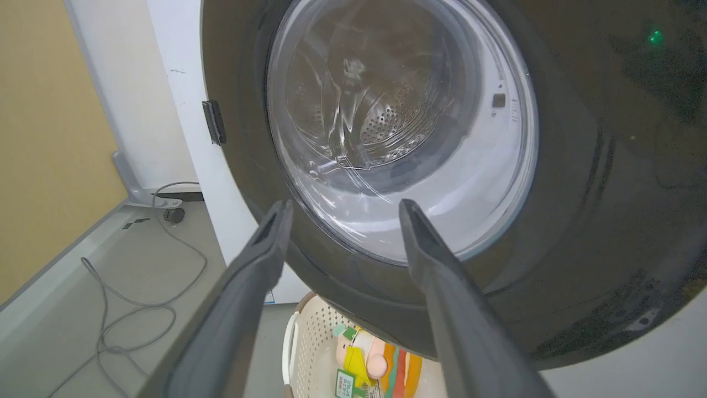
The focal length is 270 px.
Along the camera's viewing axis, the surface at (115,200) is 90.6 cm out.
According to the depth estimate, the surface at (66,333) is 59.9 cm from the camera.
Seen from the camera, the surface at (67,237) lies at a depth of 73.7 cm.
